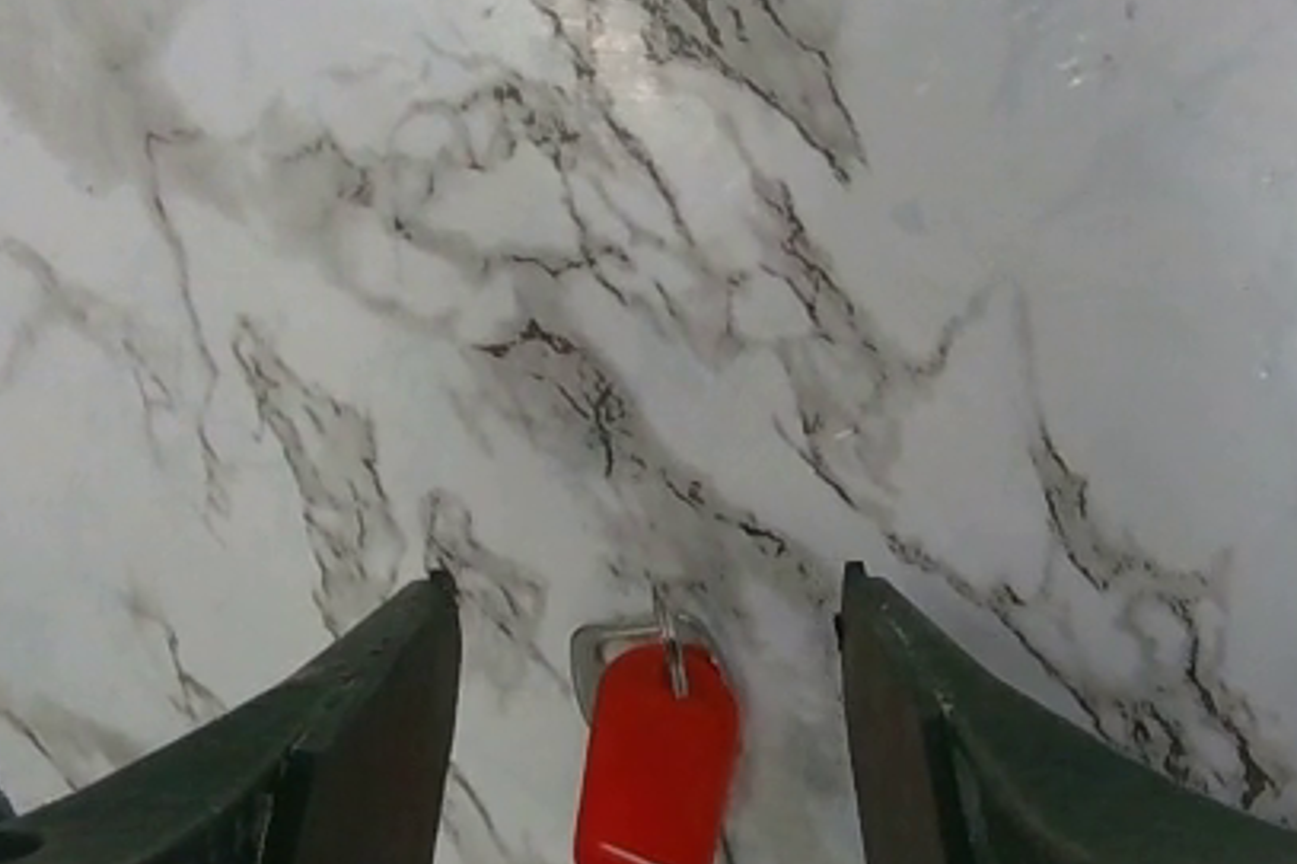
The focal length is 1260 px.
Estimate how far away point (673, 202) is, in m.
0.166
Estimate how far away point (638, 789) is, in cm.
17.9
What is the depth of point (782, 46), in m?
0.155
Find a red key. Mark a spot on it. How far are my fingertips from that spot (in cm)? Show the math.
Where the fingertips would meet: pixel (645, 606), depth: about 14.9 cm
Red key: pixel (664, 750), depth: about 17.9 cm
Forward = object depth - fingertip depth = 17.9 - 14.9 = 3.0 cm
Right of the fingertips: about 0.1 cm
Down from the fingertips: about 2.5 cm
Total distance = sqrt(forward^2 + right^2 + down^2) = sqrt(3.0^2 + 0.1^2 + 2.5^2) = 3.9 cm
